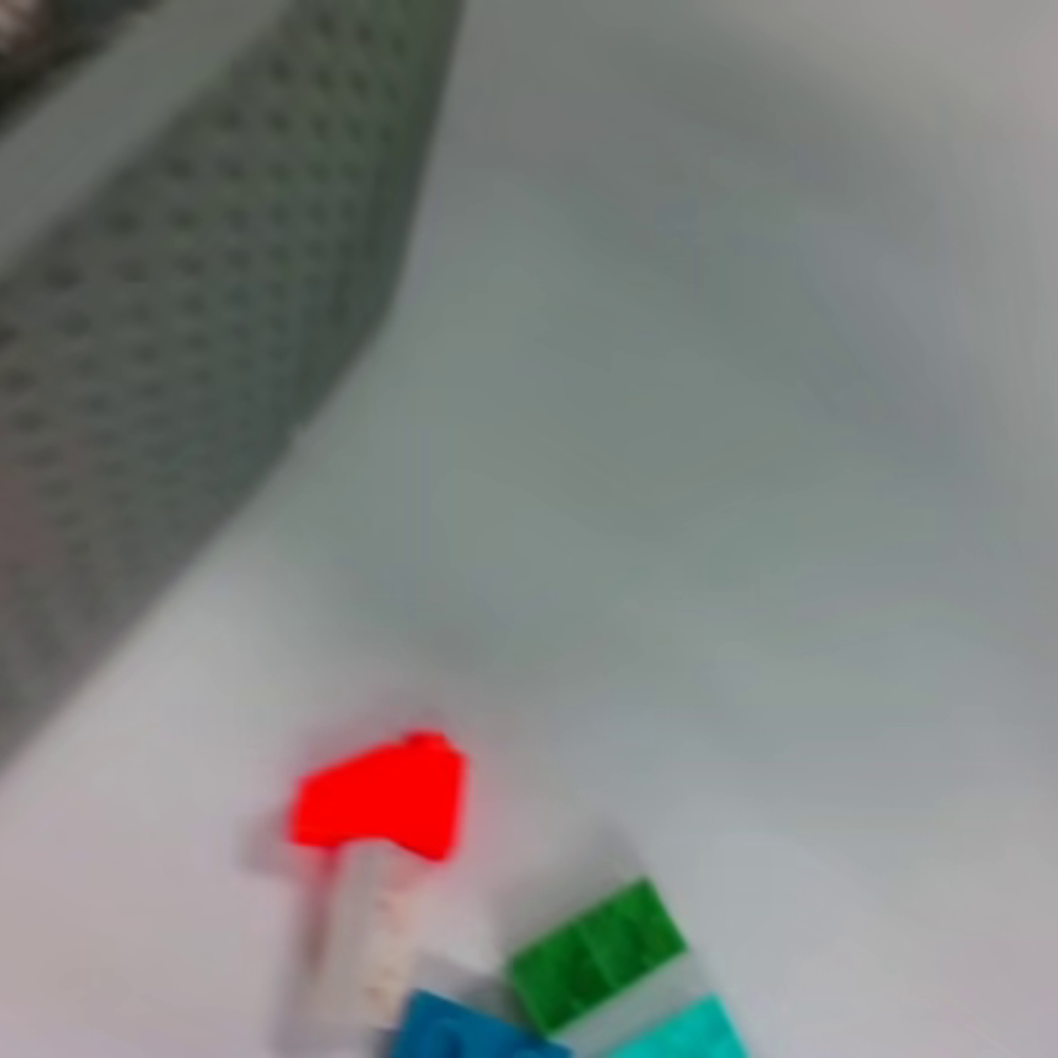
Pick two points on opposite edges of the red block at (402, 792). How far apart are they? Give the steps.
Actual span: about 3.1 cm
Edges: (299, 782), (463, 799)
Span in pixels = sqrt((463 - 299)^2 + (799 - 782)^2) = 165 px
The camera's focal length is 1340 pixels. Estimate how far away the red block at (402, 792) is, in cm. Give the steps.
Depth = focal length * actual span / span in pixels = 1340 * 3.1 / 165 = 25.2 cm
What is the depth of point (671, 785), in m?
0.28
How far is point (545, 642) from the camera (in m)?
0.28
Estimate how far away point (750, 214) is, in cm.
33.6
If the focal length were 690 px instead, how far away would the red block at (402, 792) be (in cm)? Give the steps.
Depth = focal length * actual span / span in pixels = 690 * 3.1 / 165 = 13.0 cm
